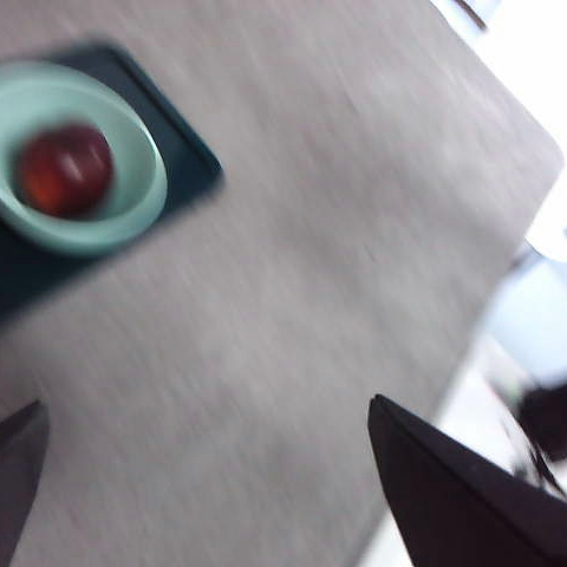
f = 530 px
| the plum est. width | 62 mm |
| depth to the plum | 342 mm |
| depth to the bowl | 351 mm |
